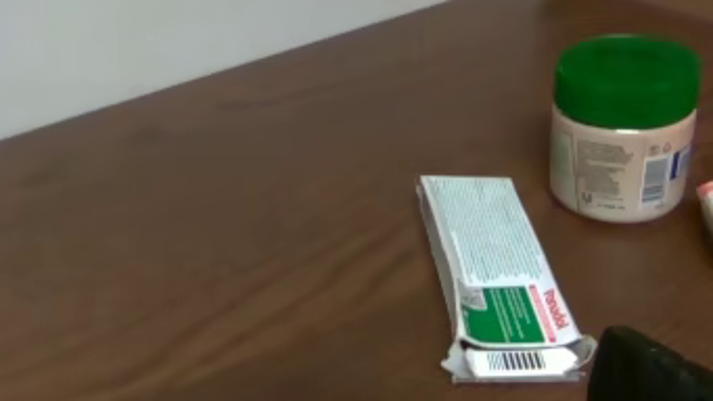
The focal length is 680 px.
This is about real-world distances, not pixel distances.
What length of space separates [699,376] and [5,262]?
1.386 feet

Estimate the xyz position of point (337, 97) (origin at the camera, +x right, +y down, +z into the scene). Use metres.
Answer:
(-0.017, -0.086, 0.561)

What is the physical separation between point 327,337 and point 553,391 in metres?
0.102

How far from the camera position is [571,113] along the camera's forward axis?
37.7 centimetres

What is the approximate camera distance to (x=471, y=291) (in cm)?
33.0

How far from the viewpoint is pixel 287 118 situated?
54.1 cm

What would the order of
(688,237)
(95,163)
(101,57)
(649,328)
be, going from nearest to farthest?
(649,328), (688,237), (95,163), (101,57)

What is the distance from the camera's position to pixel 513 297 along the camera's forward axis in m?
0.326

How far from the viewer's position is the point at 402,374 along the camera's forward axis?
1.057ft

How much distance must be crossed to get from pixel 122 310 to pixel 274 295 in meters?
0.086

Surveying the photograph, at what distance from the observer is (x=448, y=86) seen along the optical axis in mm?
558

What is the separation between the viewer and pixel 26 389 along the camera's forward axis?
12.80 inches

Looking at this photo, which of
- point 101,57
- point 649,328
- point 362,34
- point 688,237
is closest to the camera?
point 649,328

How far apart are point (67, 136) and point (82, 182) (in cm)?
8.8

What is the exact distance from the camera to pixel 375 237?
1.333 feet

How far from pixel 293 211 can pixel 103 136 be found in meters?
0.214

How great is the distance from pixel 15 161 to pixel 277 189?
23.9 centimetres

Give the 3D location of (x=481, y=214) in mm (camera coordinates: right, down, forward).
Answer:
(64, 6, 377)

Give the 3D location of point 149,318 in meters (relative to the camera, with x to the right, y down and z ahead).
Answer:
(-0.113, 0.065, 0.362)

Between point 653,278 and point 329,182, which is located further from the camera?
point 329,182

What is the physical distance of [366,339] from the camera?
0.340 meters

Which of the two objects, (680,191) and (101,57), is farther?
(101,57)

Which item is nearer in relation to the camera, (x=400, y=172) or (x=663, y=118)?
(x=663, y=118)
